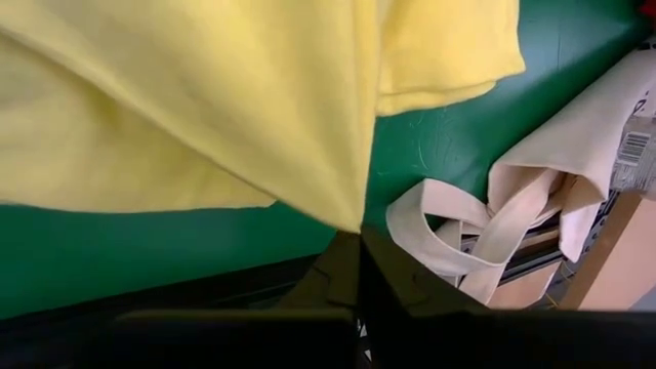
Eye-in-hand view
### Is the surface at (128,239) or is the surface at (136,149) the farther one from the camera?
the surface at (128,239)

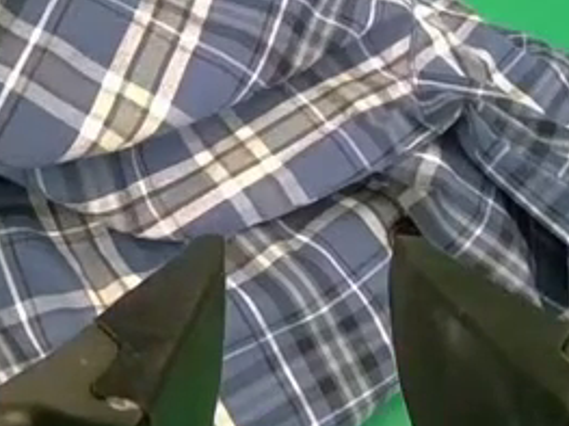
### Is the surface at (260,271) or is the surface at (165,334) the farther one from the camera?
the surface at (260,271)

